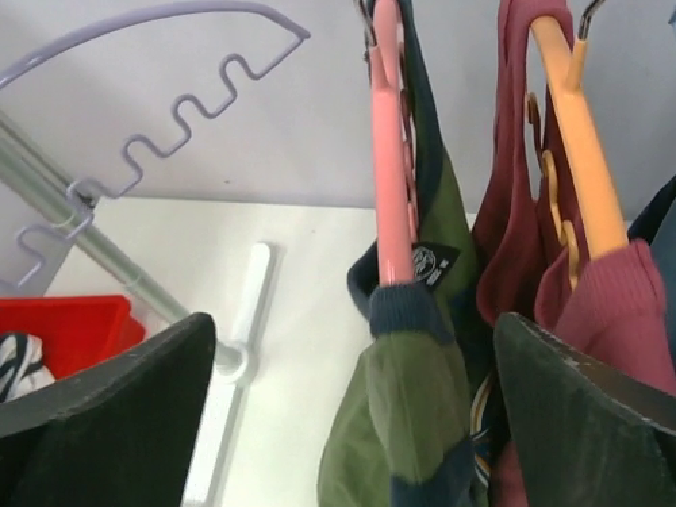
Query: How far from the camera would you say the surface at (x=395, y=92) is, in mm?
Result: Roughly 208 mm.
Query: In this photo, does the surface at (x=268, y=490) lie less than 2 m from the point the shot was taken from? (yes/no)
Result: Yes.
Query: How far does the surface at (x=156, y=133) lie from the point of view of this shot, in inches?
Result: Roughly 31.1 in.
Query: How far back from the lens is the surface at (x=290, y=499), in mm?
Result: Roughly 606 mm.
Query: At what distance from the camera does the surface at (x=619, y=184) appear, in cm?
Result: Roughly 63.7 cm.
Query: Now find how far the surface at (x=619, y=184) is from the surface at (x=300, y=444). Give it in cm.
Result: Roughly 50.4 cm.
